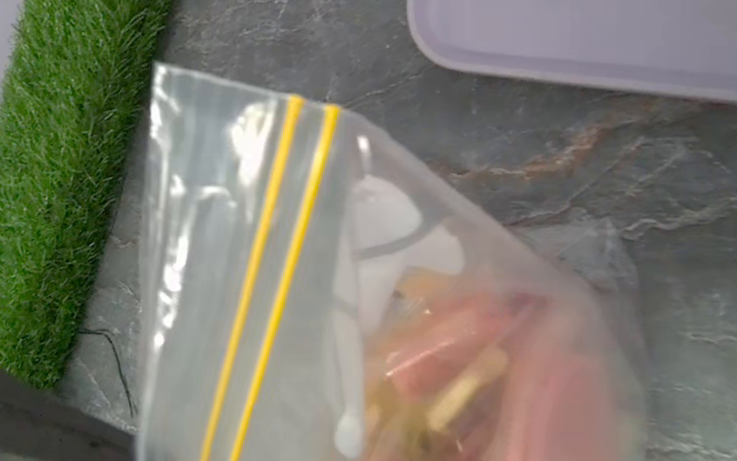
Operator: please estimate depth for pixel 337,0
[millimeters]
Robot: Close to 312mm.
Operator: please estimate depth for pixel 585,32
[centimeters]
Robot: It's roughly 23.9cm from the lens.
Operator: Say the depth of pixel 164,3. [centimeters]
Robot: Roughly 37.9cm.
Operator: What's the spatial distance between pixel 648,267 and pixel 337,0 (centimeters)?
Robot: 19.1cm
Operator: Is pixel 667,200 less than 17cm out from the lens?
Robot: no
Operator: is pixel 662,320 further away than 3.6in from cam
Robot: yes
